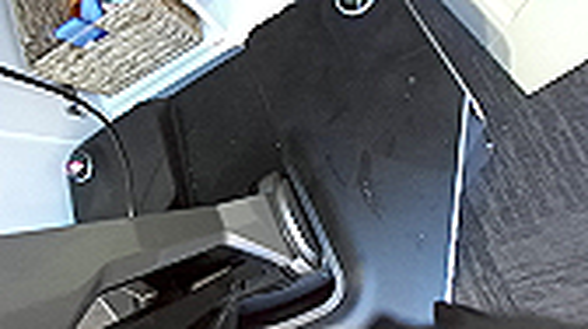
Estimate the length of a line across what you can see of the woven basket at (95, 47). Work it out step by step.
Actual size: about 34.2 cm
Endpoints: (26, 47), (190, 47)
Size in pixels = 190 - 26 = 164 px
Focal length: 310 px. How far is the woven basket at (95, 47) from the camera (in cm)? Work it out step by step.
Distance from the camera = focal length * actual size / size in pixels = 310 * 34.2 / 164 = 64.6 cm
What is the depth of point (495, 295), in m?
0.59
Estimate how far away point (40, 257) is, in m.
0.12
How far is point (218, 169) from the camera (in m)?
0.50
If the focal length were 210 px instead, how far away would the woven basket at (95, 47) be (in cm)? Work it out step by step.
Distance from the camera = focal length * actual size / size in pixels = 210 * 34.2 / 164 = 43.8 cm
